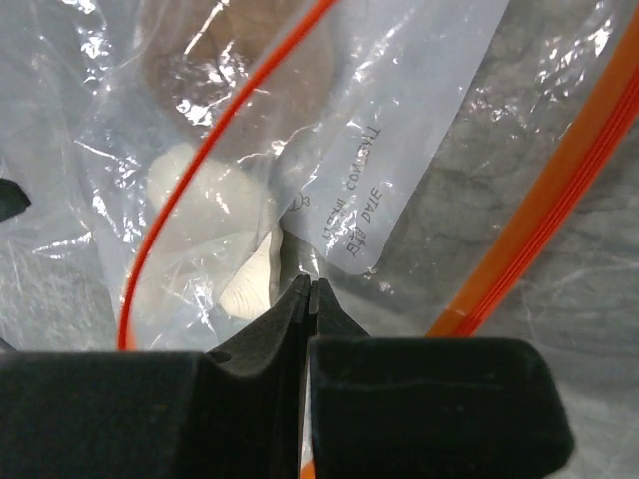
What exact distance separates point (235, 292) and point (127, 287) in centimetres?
10.6

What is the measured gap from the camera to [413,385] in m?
0.032

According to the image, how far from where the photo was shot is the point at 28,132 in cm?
26.3

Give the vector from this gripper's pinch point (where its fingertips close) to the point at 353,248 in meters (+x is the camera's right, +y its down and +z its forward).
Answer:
(0.013, -0.012, -0.005)

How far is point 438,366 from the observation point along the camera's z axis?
0.108ft

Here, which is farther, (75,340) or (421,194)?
(75,340)

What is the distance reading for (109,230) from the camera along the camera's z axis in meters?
0.242

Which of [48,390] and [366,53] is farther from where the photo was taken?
[366,53]

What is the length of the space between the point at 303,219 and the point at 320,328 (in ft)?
0.224

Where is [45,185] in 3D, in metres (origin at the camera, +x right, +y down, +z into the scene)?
(-0.201, -0.037, 0.277)

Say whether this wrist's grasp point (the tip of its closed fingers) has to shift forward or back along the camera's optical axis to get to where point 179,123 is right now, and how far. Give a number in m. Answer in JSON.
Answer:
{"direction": "forward", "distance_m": 0.024}

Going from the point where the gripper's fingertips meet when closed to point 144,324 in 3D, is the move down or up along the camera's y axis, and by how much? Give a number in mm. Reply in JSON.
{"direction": "down", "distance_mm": 39}

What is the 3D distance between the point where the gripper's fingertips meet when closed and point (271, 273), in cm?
2.4

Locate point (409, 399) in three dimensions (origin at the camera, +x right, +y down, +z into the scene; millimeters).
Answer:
(7, 13, 31)

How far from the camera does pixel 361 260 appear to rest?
0.144 metres

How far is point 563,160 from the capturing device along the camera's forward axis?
98 mm

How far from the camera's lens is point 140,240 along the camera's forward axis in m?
0.222

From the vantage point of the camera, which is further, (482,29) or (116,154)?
(116,154)

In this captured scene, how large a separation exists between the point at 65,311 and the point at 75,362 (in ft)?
1.250

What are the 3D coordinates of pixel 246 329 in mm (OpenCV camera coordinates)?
(-19, 22, 94)

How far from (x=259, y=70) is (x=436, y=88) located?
66 mm

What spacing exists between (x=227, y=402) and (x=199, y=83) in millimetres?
147

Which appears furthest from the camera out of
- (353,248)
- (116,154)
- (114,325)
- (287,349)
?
(114,325)

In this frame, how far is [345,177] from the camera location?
0.136 meters

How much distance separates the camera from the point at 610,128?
90mm

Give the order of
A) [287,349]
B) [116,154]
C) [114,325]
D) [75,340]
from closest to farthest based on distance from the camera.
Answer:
1. [287,349]
2. [116,154]
3. [114,325]
4. [75,340]
